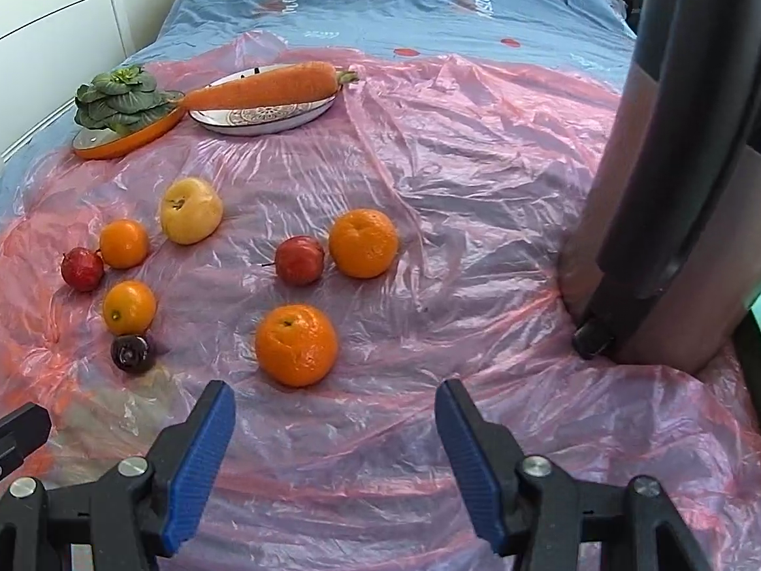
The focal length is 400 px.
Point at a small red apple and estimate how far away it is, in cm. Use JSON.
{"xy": [300, 255], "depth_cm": 25.0}
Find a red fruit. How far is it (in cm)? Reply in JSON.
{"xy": [83, 266], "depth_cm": 26.7}
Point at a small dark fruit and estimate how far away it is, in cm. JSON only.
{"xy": [130, 352], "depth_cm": 22.2}
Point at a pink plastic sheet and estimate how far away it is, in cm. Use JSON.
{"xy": [337, 535], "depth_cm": 15.4}
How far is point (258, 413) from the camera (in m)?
0.20
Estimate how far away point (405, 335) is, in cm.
22.5
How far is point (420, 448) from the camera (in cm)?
17.6
